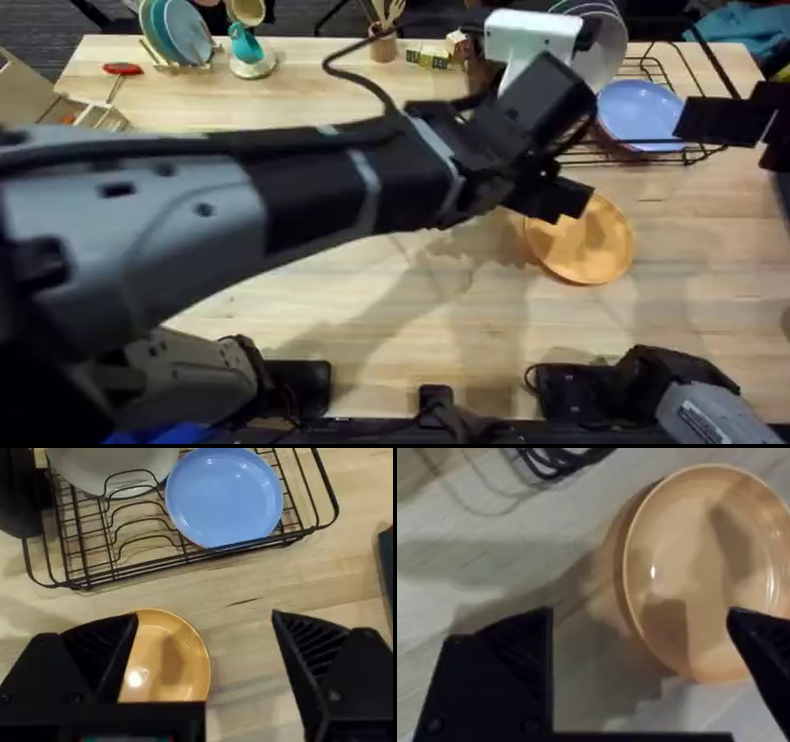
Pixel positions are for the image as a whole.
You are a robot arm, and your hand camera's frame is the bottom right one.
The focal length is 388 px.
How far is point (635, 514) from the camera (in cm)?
30.2
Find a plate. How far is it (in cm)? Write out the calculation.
Pixel: (716, 568)
Endpoints: (649, 650), (766, 485)
Span in the image = sqrt((766 - 649)^2 + (650 - 485)^2) = 202 px
Real span: about 17.4 cm
Depth = focal length * real span / span in the image = 388 * 17.4 / 202 = 33.4 cm
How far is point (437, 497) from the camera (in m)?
0.28
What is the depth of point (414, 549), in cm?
27.3
